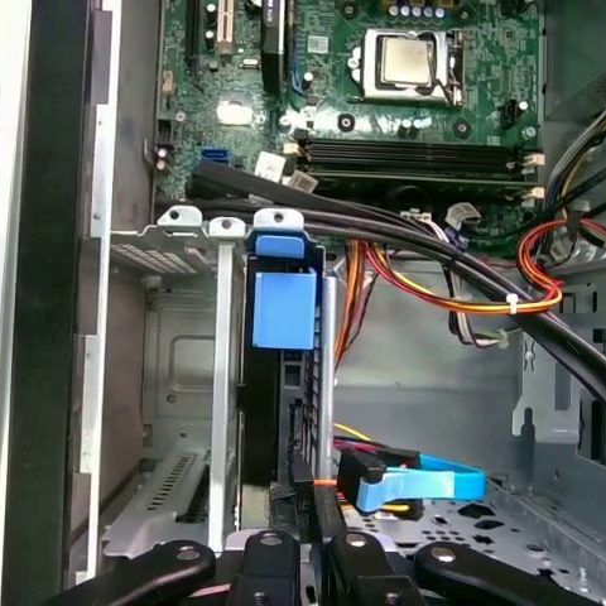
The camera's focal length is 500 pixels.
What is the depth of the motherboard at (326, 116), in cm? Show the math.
Physical size ≈ 24.4 cm
Edges: (158, 116), (538, 116)
Size in the image = 538 - 158 = 380 px
Depth = focal length × physical size / size in the image = 500 × 24.4 / 380 = 32.1 cm
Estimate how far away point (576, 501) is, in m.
0.271
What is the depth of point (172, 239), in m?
0.195
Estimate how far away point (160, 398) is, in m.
0.322
